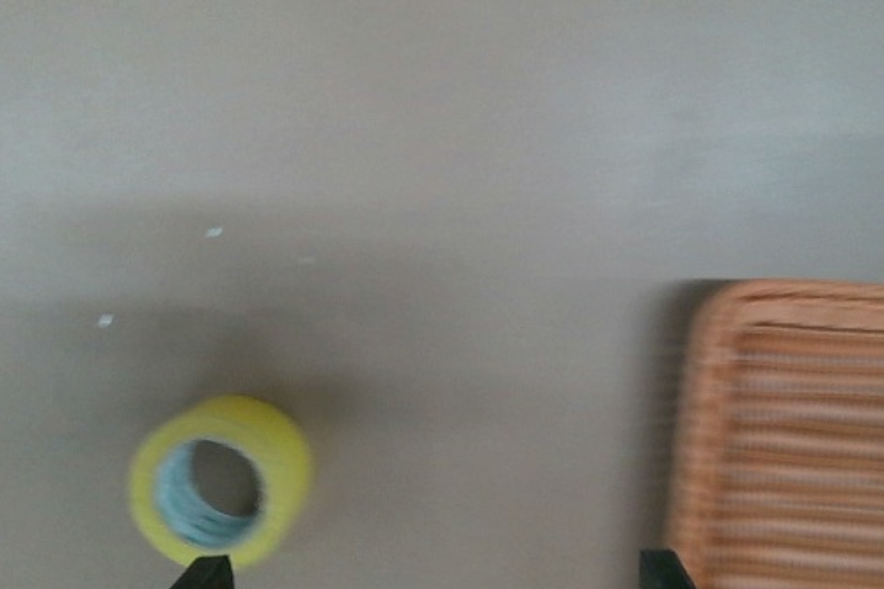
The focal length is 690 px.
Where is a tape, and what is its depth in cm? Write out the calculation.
Position in the image: (173, 517)
Opposite edges: (130, 481), (309, 481)
Apparent span = 309 - 130 = 179 px
Physical span ≈ 11.2 cm
Distance from the camera = focal length * physical span / apparent span = 690 * 11.2 / 179 = 43.2 cm
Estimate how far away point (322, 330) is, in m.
0.47
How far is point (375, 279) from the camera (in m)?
0.47
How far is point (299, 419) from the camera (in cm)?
48.3
